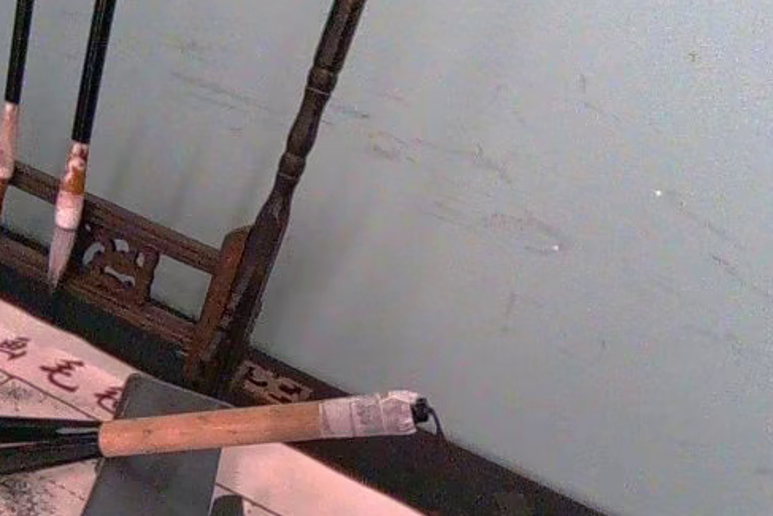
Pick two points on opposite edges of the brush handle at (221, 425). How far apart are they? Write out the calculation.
Actual span ≈ 11.1 cm
Edge pixels: (99, 435), (413, 411)
Apparent span = sqrt((413 - 99)^2 + (435 - 411)^2) = 315 px
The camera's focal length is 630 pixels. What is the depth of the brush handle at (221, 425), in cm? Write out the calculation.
Depth = focal length * actual span / apparent span = 630 * 11.1 / 315 = 22.2 cm
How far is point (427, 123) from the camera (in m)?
0.38
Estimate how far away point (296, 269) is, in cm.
43.8
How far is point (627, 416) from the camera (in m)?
0.41
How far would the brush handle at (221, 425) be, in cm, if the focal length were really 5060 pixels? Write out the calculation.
Depth = focal length * actual span / apparent span = 5060 * 11.1 / 315 = 178.3 cm
